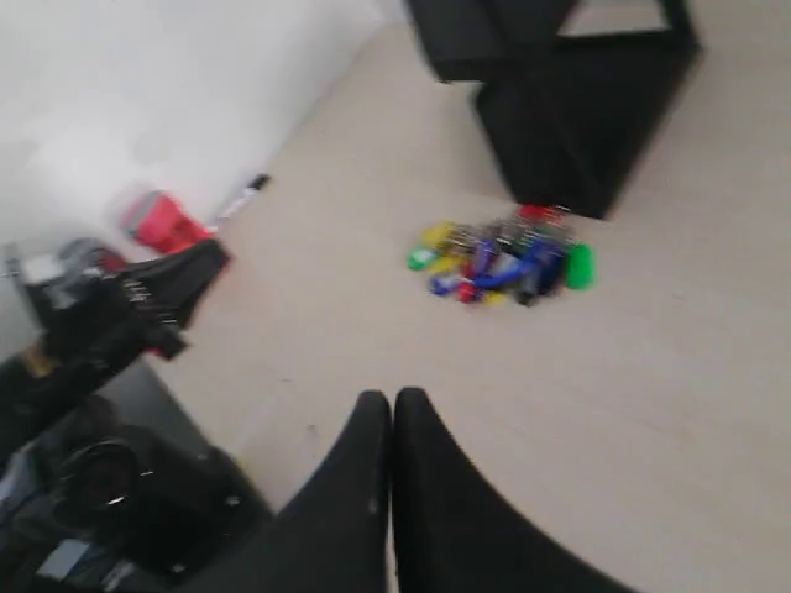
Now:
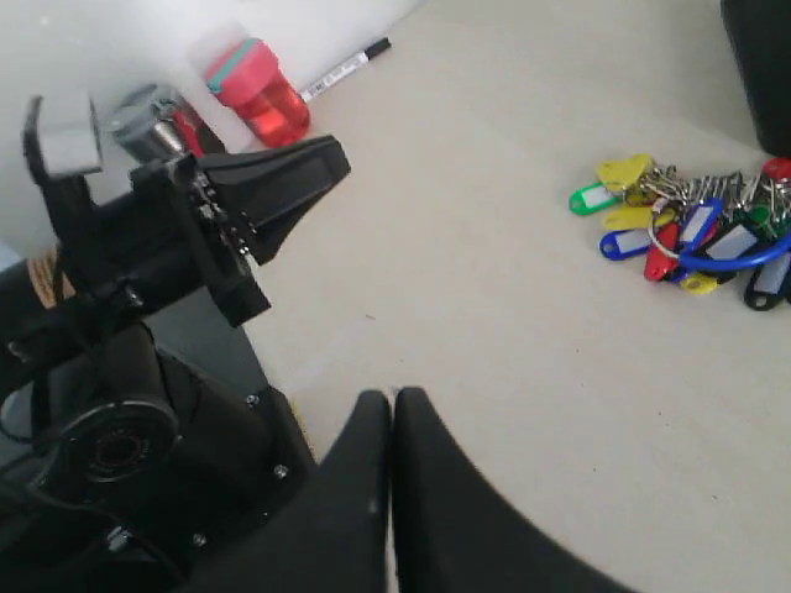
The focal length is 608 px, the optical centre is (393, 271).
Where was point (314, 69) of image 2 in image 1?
[212, 206]
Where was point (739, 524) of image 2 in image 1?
[524, 433]
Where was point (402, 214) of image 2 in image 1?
[295, 298]
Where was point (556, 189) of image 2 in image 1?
[397, 256]
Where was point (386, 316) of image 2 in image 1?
[293, 374]
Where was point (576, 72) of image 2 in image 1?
[403, 174]
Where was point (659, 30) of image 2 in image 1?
[451, 136]
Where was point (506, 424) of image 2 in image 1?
hidden
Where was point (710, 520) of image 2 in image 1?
[508, 437]
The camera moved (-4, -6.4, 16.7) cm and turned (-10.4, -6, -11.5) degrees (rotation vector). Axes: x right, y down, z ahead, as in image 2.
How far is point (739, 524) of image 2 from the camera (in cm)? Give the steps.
Match in image 1: (524, 433)
Lens distortion: small
With the camera's turn undone = (524, 433) rotated by (10.4, 6, 11.5) degrees = (562, 351)
Disparity in x = 562 - 739 = -177 px
Pixels from centre = 562 - 393 = 169 px
Depth = (focal length × move right - pixels from centre × move ahead) / disparity = (608 × (-4) - 169 × 16.7) / (-177) = (-2432 - 2822.3) / (-177) = -5254.3 / (-177) = 29.7 cm
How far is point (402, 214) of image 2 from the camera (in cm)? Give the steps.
Match in image 1: (295, 298)
Lens distortion: small
With the camera's turn undone = (295, 298) rotated by (10.4, 6, 11.5) degrees = (366, 174)
Disparity in y = 174 - 214 = -40 px
Pixels from centre = 174 - 271 = -97 px
Depth = (focal length × move down - pixels from centre × move ahead) / disparity = (608 × (-6.4) - (-97) × 16.7) / (-40) = (-3891.2 - (-1619.9)) / (-40) = -2271.3 / (-40) = 56.8 cm
